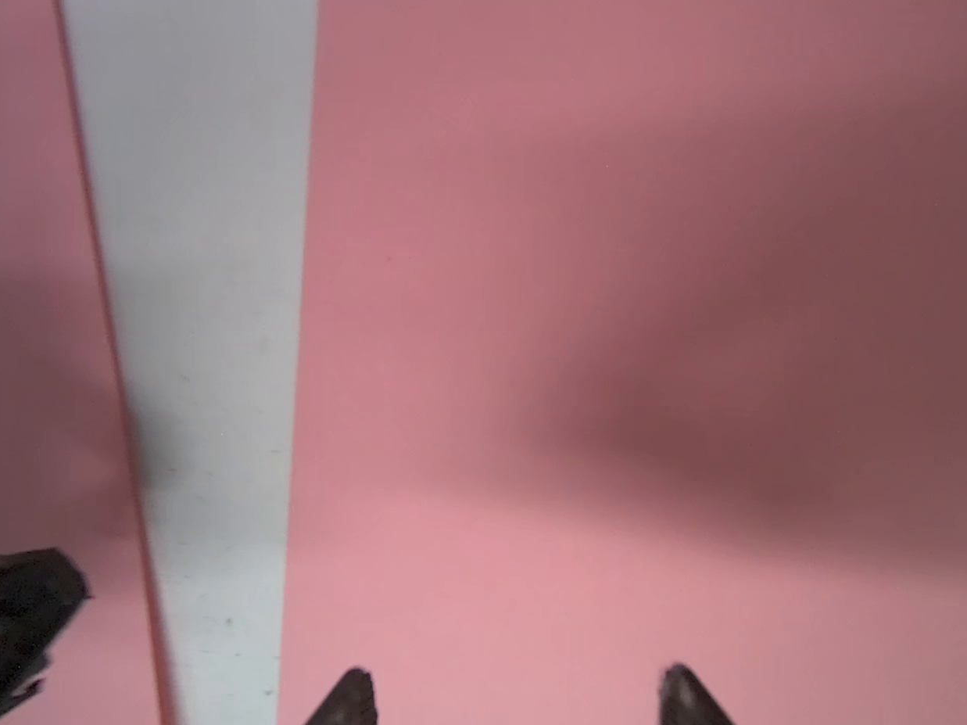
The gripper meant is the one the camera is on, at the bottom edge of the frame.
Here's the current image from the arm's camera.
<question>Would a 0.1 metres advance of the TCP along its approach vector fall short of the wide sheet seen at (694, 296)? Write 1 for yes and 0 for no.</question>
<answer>0</answer>
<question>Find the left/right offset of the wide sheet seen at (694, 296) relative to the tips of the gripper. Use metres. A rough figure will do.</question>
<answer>right by 0.05 metres</answer>
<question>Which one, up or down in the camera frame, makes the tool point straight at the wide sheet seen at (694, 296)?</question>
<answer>up</answer>
